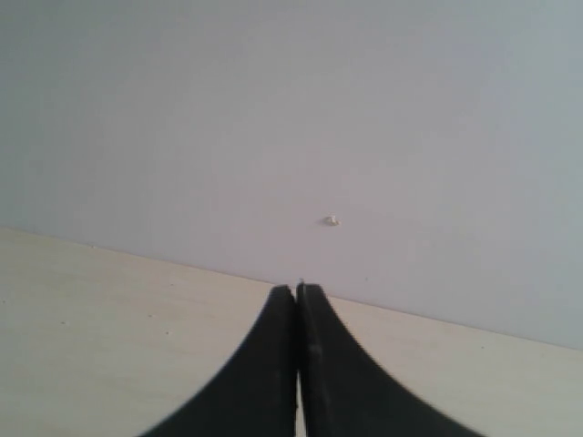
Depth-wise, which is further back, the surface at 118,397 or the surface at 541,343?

the surface at 541,343

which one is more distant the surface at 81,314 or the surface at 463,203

the surface at 463,203

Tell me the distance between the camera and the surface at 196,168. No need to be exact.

623 millimetres

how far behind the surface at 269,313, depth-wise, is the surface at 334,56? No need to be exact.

470 millimetres

